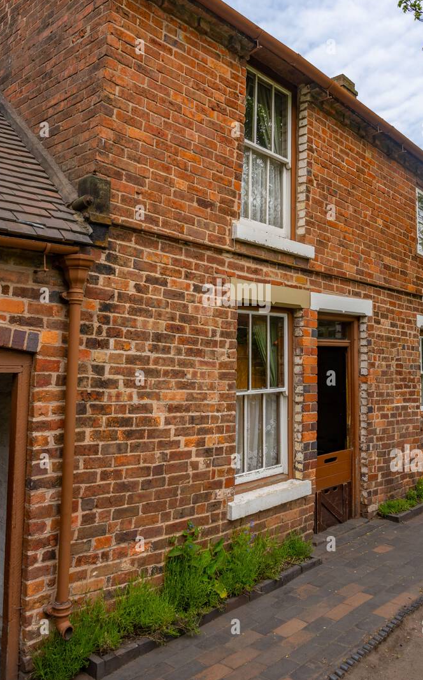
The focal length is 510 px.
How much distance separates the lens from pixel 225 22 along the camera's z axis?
504 centimetres

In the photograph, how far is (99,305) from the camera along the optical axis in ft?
13.4

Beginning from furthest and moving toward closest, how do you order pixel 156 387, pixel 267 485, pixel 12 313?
1. pixel 267 485
2. pixel 156 387
3. pixel 12 313

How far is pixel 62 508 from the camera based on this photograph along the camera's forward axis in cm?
375

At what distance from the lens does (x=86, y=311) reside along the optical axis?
401 cm

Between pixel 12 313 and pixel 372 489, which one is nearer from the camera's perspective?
pixel 12 313

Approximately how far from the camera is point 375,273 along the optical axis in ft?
25.0

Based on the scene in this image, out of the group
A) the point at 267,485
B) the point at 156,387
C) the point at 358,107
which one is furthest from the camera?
the point at 358,107

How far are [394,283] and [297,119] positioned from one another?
3219 mm

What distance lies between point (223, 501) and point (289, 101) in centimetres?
485

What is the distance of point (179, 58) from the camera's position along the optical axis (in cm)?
477

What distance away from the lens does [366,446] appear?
7420mm

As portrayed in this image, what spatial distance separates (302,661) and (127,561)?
155 cm

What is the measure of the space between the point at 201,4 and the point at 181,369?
348 centimetres

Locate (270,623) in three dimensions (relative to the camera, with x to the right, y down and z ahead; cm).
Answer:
(52, 247, 447)

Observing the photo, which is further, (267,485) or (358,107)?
(358,107)

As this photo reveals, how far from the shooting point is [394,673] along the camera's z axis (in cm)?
378

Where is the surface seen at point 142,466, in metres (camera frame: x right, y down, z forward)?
(-0.58, 1.06, 4.34)

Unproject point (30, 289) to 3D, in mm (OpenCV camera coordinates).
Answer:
(-1306, -372, 3740)

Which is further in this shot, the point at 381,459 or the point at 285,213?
the point at 381,459

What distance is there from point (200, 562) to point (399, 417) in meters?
4.79

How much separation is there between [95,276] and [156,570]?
2539mm

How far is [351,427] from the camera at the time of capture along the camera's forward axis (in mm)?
7454
